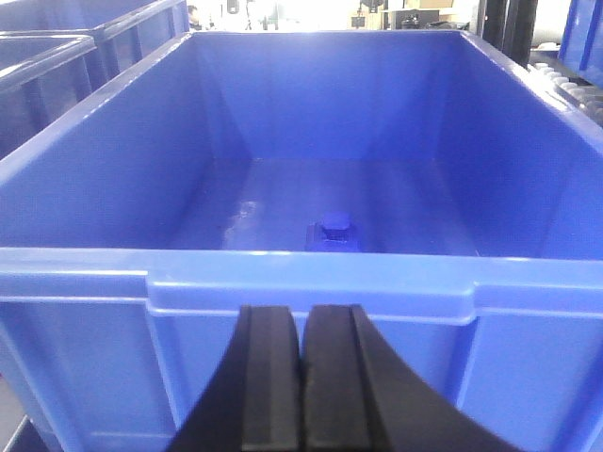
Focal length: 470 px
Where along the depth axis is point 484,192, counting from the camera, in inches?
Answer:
17.4 in
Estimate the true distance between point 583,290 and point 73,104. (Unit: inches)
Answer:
21.9 in
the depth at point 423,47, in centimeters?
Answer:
56.7 cm
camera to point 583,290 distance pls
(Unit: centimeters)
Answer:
17.1 cm
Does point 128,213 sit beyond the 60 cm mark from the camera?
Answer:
No
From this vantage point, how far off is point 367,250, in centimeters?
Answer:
46.1 cm
